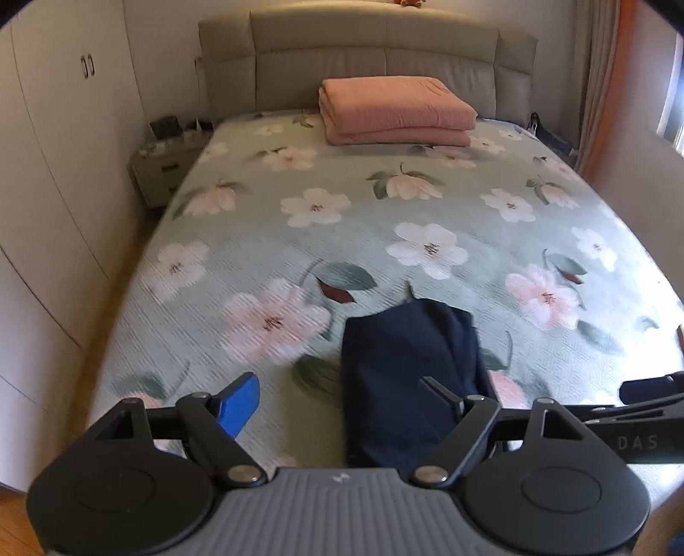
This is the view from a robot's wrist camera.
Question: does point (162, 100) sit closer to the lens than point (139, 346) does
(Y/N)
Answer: N.

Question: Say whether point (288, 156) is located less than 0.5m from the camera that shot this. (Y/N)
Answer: N.

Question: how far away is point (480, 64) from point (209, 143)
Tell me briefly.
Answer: Close to 1.530m.

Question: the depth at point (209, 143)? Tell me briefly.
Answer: Close to 1.242m.

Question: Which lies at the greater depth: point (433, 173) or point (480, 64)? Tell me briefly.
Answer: Point (480, 64).

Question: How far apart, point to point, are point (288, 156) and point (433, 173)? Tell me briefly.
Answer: Around 0.532m, point to point.

